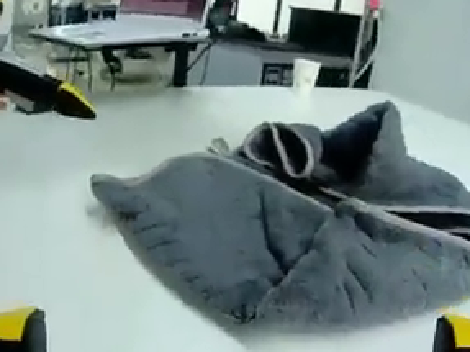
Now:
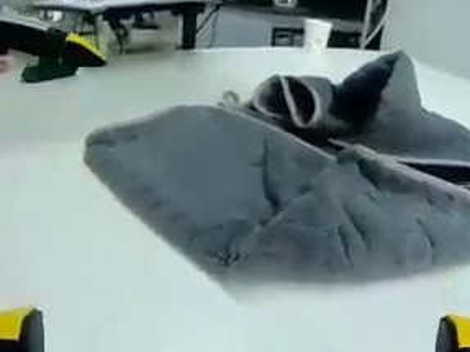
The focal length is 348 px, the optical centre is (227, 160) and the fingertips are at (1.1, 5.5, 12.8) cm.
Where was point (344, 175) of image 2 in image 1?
[343, 229]
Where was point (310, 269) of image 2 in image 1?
[318, 323]
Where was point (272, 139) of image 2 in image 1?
[268, 191]
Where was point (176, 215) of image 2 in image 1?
[190, 275]
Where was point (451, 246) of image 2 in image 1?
[441, 290]
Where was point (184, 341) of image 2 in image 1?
out of view
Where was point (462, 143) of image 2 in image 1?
[448, 189]
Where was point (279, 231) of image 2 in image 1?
[292, 291]
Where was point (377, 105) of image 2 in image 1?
[368, 159]
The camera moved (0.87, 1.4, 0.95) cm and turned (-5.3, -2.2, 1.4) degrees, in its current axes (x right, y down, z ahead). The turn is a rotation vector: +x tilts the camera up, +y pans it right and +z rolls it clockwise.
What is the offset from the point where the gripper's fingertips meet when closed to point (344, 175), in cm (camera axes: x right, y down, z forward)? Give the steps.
Match in image 1: (343, 229)
Lens distortion: too large to triangulate
Depth ≈ 22.8 cm
Right of the camera ≈ 8.0 cm
Down from the camera ≈ 1.0 cm
Offset = (right, down, depth) - fingertips = (8.0, 1.0, 22.8) - (1.1, 5.5, 12.8) = (6.9, -4.5, 10.0) cm
Between the fingers? no
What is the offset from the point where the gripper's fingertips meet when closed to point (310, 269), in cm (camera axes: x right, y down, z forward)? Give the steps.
Match in image 1: (318, 323)
Lens distortion: too large to triangulate
Depth ≈ 17.8 cm
Right of the camera ≈ 4.5 cm
Down from the camera ≈ 5.9 cm
Offset = (right, down, depth) - fingertips = (4.5, 5.9, 17.8) - (1.1, 5.5, 12.8) = (3.4, 0.4, 5.0) cm
Between the fingers? no
